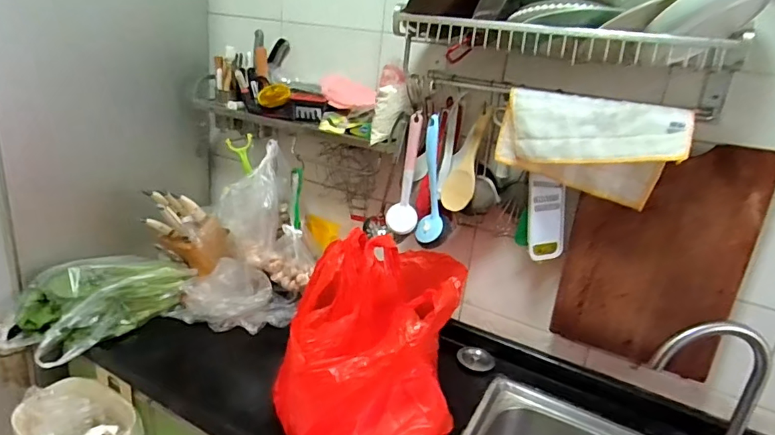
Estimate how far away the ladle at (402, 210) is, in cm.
104.0
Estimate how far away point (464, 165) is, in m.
1.024
